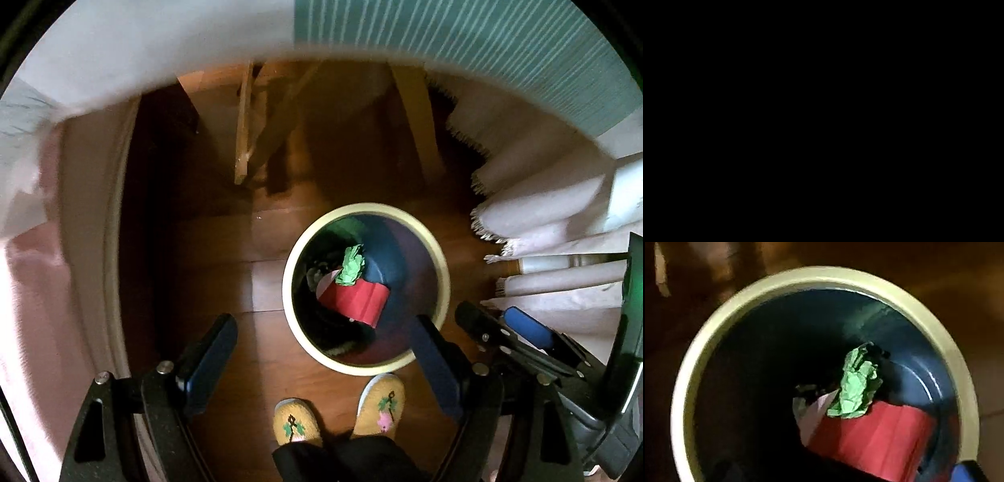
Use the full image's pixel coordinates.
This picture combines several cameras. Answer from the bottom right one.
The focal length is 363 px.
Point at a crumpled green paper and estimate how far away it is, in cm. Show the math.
Position in the image: (859, 389)
Edge pixels: (841, 377), (878, 390)
Size in pixels = sqrt((878 - 841)^2 + (390 - 377)^2) = 39 px
True size: about 4.7 cm
Depth = focal length * true size / size in pixels = 363 * 4.7 / 39 = 43.7 cm
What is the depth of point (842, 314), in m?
0.334
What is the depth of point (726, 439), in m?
0.328
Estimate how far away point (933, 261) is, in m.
0.485
